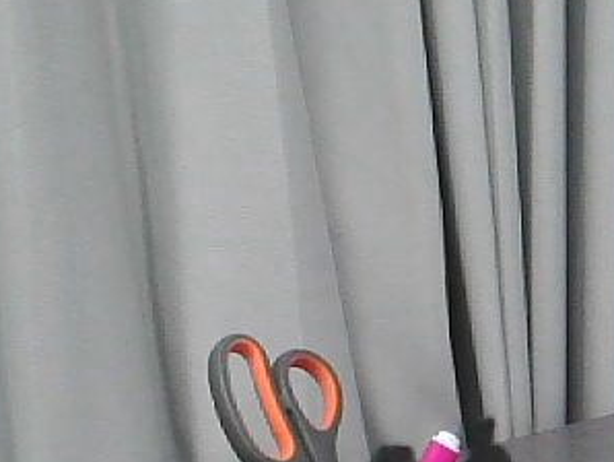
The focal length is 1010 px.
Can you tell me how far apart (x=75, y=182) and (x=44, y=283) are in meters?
0.064

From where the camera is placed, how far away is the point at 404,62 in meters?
0.745

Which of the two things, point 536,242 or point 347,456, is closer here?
point 347,456

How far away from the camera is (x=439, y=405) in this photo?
0.794m

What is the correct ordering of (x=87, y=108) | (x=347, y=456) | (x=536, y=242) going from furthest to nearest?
(x=536, y=242)
(x=347, y=456)
(x=87, y=108)

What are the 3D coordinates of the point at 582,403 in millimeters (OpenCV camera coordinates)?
(234, 147, 847)

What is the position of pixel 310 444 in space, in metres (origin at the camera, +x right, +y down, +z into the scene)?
(0.002, 0.097, 0.468)

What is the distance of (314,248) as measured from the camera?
70.4cm

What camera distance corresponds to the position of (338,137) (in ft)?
2.460

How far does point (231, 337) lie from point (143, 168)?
0.225m

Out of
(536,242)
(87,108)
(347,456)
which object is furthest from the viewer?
(536,242)

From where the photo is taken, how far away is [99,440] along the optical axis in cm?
67.1

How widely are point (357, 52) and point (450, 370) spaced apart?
25.6 cm

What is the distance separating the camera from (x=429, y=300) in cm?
77.8

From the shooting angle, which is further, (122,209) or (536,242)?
(536,242)

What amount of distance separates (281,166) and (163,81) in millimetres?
92

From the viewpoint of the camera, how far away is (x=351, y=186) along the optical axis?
2.478 feet

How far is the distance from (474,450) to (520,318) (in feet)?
2.328

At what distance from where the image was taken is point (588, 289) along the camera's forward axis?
83.2 centimetres

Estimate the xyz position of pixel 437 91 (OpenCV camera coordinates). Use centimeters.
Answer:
(9.8, -10.5, 76.1)

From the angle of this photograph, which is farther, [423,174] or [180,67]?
[423,174]

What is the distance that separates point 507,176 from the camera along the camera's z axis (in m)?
0.781

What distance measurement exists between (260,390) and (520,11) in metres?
0.441
